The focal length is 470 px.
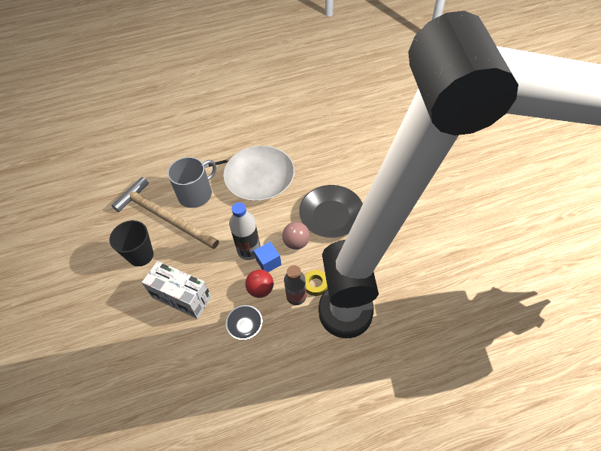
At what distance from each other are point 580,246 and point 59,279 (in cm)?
124.7

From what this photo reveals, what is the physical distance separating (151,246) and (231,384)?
15.05 inches

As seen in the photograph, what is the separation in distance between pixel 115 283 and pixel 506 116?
3.816 feet

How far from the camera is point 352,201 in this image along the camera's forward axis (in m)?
1.202

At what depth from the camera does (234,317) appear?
104.0cm

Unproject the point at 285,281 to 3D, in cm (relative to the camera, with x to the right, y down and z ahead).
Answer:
(-3.3, 11.9, 100.2)

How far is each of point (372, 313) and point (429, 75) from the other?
0.619m

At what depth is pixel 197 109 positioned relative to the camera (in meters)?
1.437

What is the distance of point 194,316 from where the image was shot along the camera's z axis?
1.048 m

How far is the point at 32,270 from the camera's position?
1142 millimetres

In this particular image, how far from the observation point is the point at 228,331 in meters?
1.008

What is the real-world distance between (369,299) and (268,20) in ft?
3.960

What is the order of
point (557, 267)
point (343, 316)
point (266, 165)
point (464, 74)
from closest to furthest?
point (464, 74)
point (343, 316)
point (557, 267)
point (266, 165)

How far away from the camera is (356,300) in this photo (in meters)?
0.878

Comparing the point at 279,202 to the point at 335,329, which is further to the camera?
the point at 279,202

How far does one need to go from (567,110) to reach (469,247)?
0.621 metres

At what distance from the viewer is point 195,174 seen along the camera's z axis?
1251 mm

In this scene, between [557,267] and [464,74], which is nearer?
[464,74]

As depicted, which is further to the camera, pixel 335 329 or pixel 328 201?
pixel 328 201

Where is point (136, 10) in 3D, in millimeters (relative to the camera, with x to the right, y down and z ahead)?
(-611, -798, 1748)

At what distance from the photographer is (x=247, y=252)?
110.3cm

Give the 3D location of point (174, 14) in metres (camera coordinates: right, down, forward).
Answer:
(-0.462, -0.774, 1.725)

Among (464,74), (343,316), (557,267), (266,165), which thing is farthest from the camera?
(266,165)
